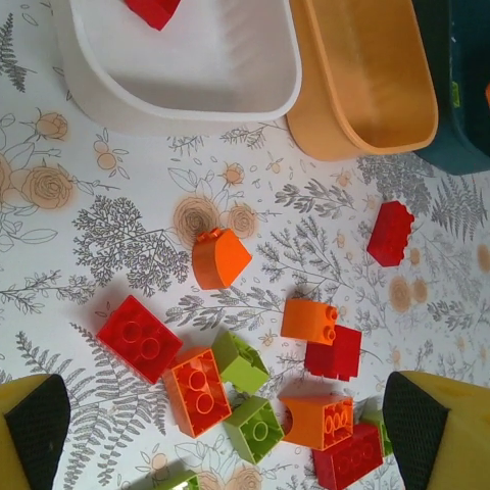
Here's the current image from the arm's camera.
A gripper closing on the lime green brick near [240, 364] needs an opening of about 4.4cm.
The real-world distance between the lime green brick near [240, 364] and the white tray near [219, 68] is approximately 23.2cm.
